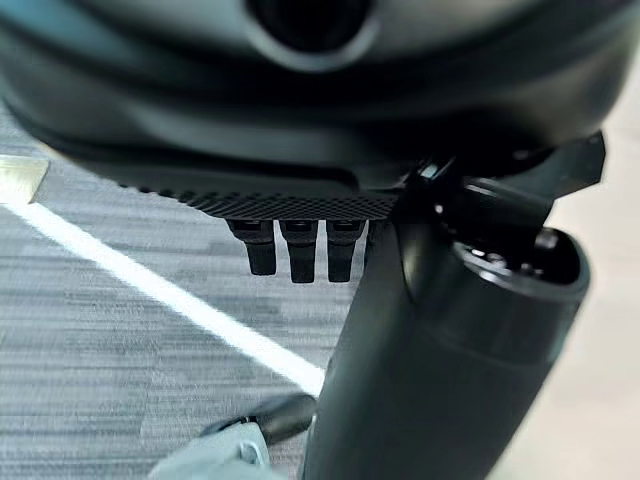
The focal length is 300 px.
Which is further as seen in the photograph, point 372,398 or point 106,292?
point 106,292

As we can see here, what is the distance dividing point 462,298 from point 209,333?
60.4 cm

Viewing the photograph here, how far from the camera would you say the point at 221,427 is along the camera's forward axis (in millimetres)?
519

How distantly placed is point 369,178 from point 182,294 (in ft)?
2.056

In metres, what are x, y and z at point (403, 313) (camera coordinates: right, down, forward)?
(0.016, 0.014, 0.069)

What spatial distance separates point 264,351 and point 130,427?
24.8cm

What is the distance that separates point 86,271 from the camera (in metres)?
0.594

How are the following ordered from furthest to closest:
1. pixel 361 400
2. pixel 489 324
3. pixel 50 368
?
pixel 50 368
pixel 361 400
pixel 489 324

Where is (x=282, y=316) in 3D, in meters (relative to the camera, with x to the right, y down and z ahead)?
(-0.105, 0.131, 0.611)

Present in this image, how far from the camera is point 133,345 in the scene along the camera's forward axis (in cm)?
56.0

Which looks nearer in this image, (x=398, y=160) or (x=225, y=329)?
(x=398, y=160)

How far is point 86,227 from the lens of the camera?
623 mm

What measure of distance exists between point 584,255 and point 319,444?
94 millimetres

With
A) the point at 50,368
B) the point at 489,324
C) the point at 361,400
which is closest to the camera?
the point at 489,324

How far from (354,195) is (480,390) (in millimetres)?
52

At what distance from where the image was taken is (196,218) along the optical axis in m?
0.658

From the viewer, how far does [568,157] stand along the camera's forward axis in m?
0.061

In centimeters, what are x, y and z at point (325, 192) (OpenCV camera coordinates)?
(-0.2, -1.4, 7.1)

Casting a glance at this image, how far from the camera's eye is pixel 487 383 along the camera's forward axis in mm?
65

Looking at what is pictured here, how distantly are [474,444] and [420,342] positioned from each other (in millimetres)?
29

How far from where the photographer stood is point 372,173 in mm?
63

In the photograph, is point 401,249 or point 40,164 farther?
point 40,164

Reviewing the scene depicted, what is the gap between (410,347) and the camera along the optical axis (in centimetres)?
7.0
